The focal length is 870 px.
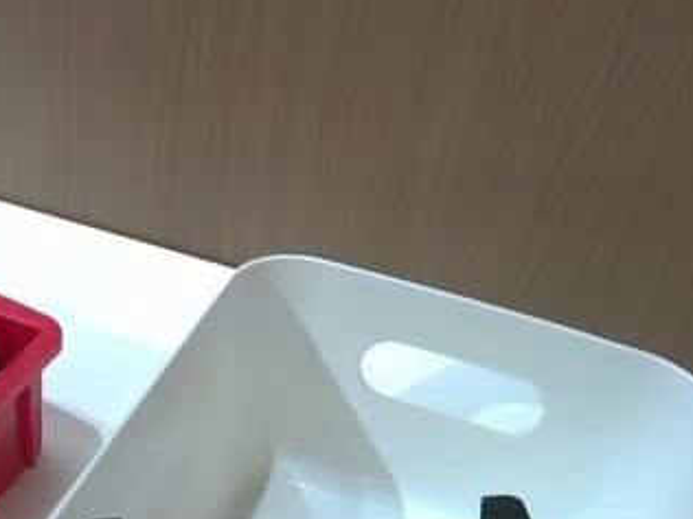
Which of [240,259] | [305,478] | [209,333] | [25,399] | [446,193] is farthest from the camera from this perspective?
[240,259]

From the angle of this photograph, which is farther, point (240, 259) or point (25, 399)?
point (240, 259)

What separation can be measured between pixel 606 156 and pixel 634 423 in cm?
16.6

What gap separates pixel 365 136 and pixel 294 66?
0.056 metres

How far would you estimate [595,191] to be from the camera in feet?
1.575

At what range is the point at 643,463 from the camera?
0.356 meters

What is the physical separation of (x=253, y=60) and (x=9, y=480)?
26.0 cm

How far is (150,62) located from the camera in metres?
0.505

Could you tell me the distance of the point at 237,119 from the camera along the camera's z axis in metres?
0.510

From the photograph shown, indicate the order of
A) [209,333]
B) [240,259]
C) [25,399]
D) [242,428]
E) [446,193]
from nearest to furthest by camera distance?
[209,333] → [25,399] → [242,428] → [446,193] → [240,259]

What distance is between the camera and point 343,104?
49.0 centimetres

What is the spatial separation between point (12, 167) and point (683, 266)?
0.422m

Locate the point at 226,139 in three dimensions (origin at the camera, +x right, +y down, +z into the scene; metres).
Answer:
(-0.072, -0.073, 0.518)

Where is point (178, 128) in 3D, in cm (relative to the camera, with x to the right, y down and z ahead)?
(-10.3, -8.0, 52.2)

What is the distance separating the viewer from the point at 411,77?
47.2cm

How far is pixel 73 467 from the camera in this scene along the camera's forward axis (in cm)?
39.9

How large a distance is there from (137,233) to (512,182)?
247 mm

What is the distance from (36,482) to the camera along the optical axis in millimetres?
387

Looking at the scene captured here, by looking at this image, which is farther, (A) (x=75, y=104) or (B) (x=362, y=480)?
(A) (x=75, y=104)

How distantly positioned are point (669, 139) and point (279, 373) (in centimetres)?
23.7

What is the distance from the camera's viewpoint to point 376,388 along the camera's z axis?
0.386 meters

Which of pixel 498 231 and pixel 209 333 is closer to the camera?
pixel 209 333

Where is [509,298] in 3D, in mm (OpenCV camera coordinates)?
(97, 24, 527)
